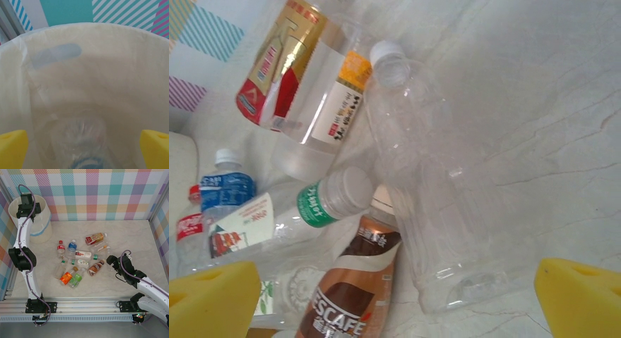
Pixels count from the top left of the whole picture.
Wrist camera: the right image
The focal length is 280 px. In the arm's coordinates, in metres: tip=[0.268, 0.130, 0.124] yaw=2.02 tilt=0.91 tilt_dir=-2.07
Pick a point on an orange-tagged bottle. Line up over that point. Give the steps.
Orange-tagged bottle: at (338, 106)
Where the gripper would land: (500, 255)
Error right in the image ≈ -0.119 m
Error up in the image ≈ 0.128 m
Image right, in the arm's axes = (cos(yaw), sin(yaw)) = (cos(2.02), sin(2.02)) = (-0.434, 0.901)
Image up, in the arm's axes = (-sin(yaw), cos(yaw)) = (-0.901, -0.434)
Move = error right × image right + error up × image up = -0.119 × (-0.434, 0.901) + 0.128 × (-0.901, -0.434) = (-0.064, -0.163) m
Goal = tip + move = (0.268, 0.130) + (-0.064, -0.163) = (0.204, -0.033) m
Length of the move = √((-0.064)² + (-0.163)²) = 0.175 m
Lined up to begin with (within 0.02 m)? 0.175 ≥ 0.02, so no
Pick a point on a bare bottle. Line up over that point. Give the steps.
Bare bottle: at (431, 198)
Where the gripper would land: (500, 255)
Error right in the image ≈ -0.050 m
Error up in the image ≈ 0.042 m
Image right, in the arm's axes = (cos(yaw), sin(yaw)) = (cos(2.02), sin(2.02)) = (-0.434, 0.901)
Image up, in the arm's axes = (-sin(yaw), cos(yaw)) = (-0.901, -0.434)
Move = error right × image right + error up × image up = -0.050 × (-0.434, 0.901) + 0.042 × (-0.901, -0.434) = (-0.016, -0.063) m
Goal = tip + move = (0.268, 0.130) + (-0.016, -0.063) = (0.252, 0.067) m
Length of the move = √((-0.016)² + (-0.063)²) = 0.065 m
Lined up to begin with (within 0.02 m)? 0.065 ≥ 0.02, so no
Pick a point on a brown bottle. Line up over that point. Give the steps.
Brown bottle: at (345, 296)
Where the gripper would land: (500, 255)
Error right in the image ≈ -0.092 m
Error up in the image ≈ -0.028 m
Image right, in the arm's axes = (cos(yaw), sin(yaw)) = (cos(2.02), sin(2.02)) = (-0.434, 0.901)
Image up, in the arm's axes = (-sin(yaw), cos(yaw)) = (-0.901, -0.434)
Move = error right × image right + error up × image up = -0.092 × (-0.434, 0.901) + (-0.028) × (-0.901, -0.434) = (0.065, -0.071) m
Goal = tip + move = (0.268, 0.130) + (0.065, -0.071) = (0.333, 0.059) m
Length of the move = √(0.065² + (-0.071)²) = 0.096 m
Lined up to begin with (within 0.02 m)? 0.096 ≥ 0.02, so no
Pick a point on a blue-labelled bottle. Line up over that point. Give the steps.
Blue-labelled bottle: at (226, 190)
Where the gripper would land: (500, 255)
Error right in the image ≈ -0.315 m
Error up in the image ≈ 0.071 m
Image right, in the arm's axes = (cos(yaw), sin(yaw)) = (cos(2.02), sin(2.02)) = (-0.434, 0.901)
Image up, in the arm's axes = (-sin(yaw), cos(yaw)) = (-0.901, -0.434)
Move = error right × image right + error up × image up = -0.315 × (-0.434, 0.901) + 0.071 × (-0.901, -0.434) = (0.073, -0.315) m
Goal = tip + move = (0.268, 0.130) + (0.073, -0.315) = (0.341, -0.185) m
Length of the move = √(0.073² + (-0.315)²) = 0.323 m
Lined up to begin with (within 0.02 m)? 0.323 ≥ 0.02, so no
